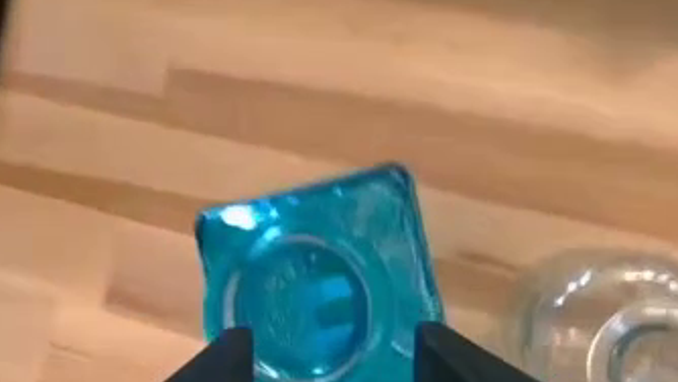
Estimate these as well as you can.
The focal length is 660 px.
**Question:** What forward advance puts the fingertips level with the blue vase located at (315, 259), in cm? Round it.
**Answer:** about 6 centimeters

